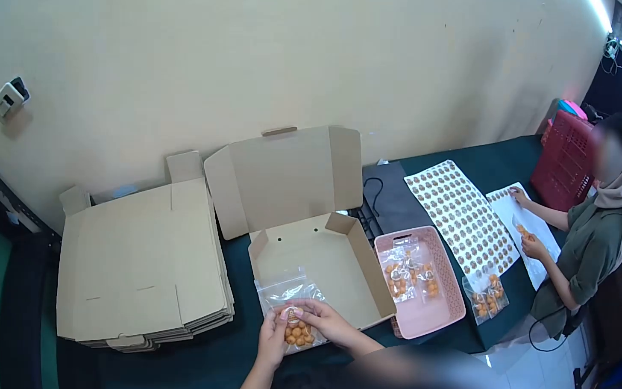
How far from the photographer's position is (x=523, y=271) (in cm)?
73.5

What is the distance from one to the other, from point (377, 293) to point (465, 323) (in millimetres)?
306

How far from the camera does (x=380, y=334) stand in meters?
0.639

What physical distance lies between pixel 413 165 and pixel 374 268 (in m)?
0.497

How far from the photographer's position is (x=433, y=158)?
104.7 centimetres

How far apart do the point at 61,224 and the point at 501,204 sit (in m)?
1.665

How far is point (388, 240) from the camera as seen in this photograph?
0.790m

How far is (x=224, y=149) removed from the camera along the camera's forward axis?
695mm

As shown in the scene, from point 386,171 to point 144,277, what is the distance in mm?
867

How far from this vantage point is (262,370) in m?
0.382

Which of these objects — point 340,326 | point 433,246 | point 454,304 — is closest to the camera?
point 340,326

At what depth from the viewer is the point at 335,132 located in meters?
0.781

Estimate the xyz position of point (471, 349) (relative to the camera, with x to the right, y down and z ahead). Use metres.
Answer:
(0.493, 0.448, 0.570)

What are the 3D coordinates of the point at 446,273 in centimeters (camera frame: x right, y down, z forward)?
(43.1, 24.3, 72.0)

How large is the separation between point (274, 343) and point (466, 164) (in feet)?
3.680

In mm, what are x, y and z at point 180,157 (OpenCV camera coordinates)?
(-353, -105, 649)

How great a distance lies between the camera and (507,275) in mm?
725

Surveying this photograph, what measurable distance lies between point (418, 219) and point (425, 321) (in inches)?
13.48

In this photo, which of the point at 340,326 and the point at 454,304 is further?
the point at 454,304

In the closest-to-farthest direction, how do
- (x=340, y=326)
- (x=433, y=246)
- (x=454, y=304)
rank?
(x=340, y=326) → (x=454, y=304) → (x=433, y=246)

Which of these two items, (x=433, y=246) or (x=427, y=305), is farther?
(x=433, y=246)

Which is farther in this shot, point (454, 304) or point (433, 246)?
point (433, 246)

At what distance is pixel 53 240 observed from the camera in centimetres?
55.3
